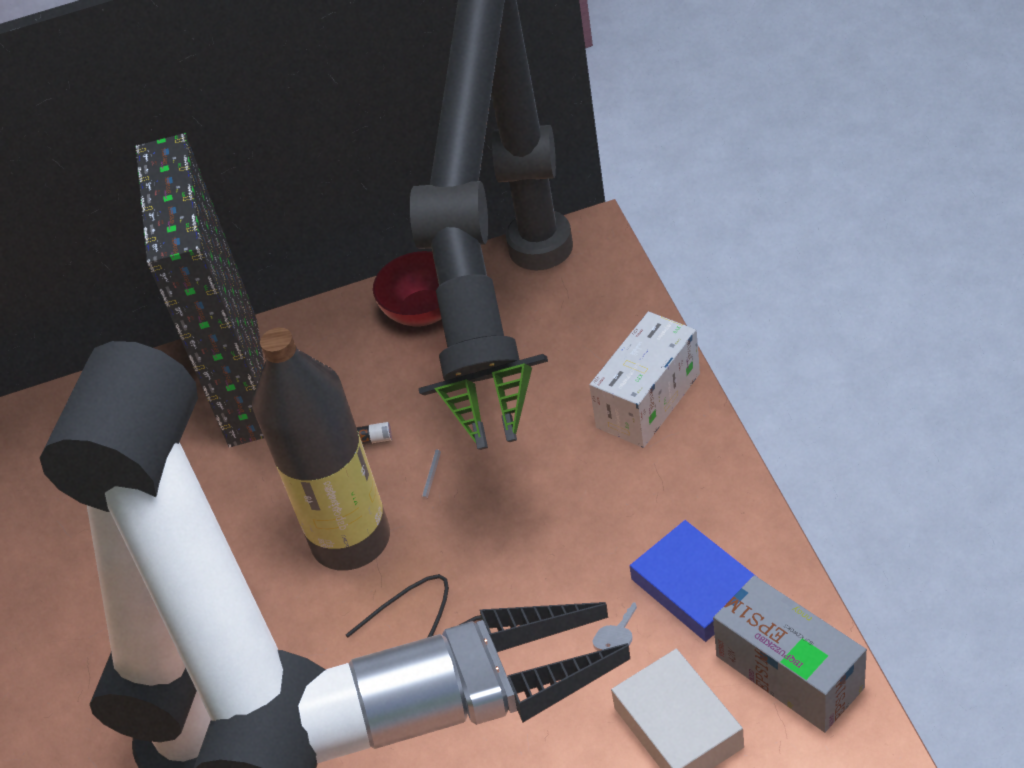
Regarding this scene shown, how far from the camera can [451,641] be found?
118.1cm

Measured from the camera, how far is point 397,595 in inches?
62.38

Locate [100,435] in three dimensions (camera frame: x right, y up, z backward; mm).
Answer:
(-282, -35, -1054)

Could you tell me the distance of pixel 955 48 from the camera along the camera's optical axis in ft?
10.064

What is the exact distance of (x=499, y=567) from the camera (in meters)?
1.595

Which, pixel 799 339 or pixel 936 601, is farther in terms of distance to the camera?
pixel 799 339

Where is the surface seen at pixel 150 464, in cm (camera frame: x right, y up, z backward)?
(-25.2, -5.6, -107.0)

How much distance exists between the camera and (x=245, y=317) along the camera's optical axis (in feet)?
5.813

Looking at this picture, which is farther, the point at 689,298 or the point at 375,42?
the point at 689,298

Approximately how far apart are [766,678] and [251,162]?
875mm

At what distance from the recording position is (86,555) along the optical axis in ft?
5.525

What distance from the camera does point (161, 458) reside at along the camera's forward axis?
3.551 feet

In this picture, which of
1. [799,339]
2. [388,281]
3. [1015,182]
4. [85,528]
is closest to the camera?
[85,528]

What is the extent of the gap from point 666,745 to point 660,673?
0.075 m

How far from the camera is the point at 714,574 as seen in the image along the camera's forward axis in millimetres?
1520

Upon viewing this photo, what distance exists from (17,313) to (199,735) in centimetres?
69.6

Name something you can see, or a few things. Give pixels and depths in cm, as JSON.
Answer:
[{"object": "bottle", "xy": [319, 455], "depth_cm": 148.1}]

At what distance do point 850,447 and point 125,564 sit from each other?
1.508m
